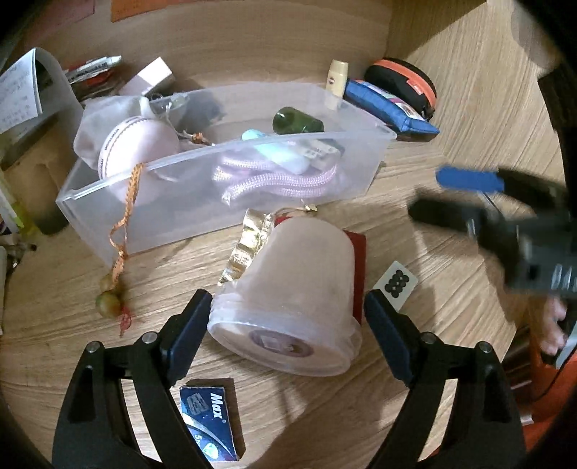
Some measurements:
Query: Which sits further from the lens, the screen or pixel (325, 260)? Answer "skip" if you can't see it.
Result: skip
Query: Check whether the distance from the camera to the pale tube at (277, 151) exceeds 30 centimeters. Answer "skip" if you can't see it.
Result: No.
Query: Measure how far the green bottle at (298, 122) and pixel (463, 224) are from each other. Answer "skip" if you can't see it.
Result: 21.0 centimeters.
Query: distance from pixel (145, 342) to the table at (355, 409)? Answer "skip" if you can't see it.
Result: 11.5 centimeters.
